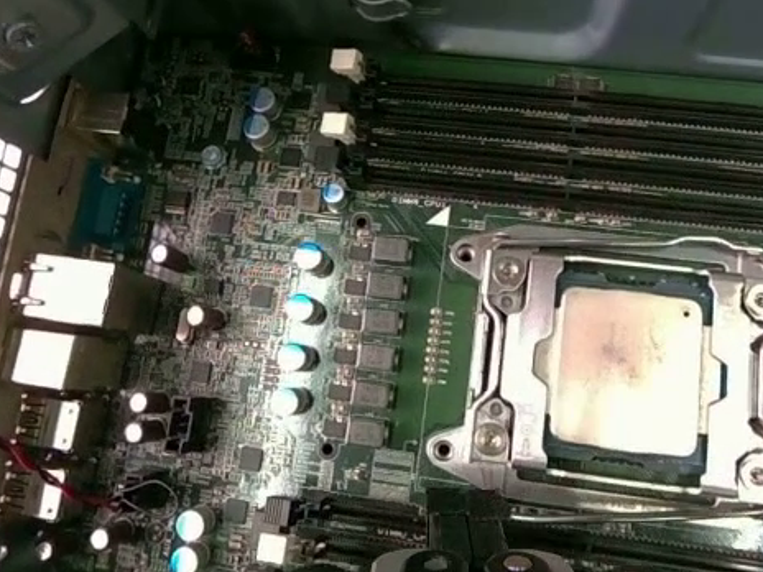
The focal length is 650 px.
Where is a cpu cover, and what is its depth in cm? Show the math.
Position in the image: (523, 334)
Endpoints: (616, 519), (633, 236)
Size in pixels = √((633 - 616)² + (519 - 236)²) = 284 px
Physical size ≈ 7.7 cm
Distance from the camera = focal length × physical size / size in pixels = 650 × 7.7 / 284 = 17.6 cm
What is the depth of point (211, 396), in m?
0.19
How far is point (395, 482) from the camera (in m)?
0.18
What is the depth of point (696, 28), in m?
0.18
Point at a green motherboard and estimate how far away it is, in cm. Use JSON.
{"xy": [254, 334], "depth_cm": 19.2}
